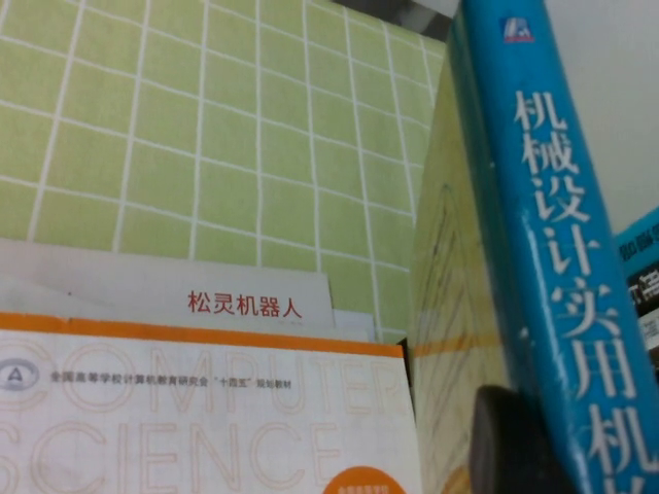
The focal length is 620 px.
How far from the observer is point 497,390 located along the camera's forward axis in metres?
0.11

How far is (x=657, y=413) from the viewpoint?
0.08m

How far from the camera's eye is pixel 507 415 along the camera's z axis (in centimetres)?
9.6

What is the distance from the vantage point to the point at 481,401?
10.7cm

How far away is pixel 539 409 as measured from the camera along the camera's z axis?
92 mm

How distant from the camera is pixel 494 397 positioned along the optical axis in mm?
103
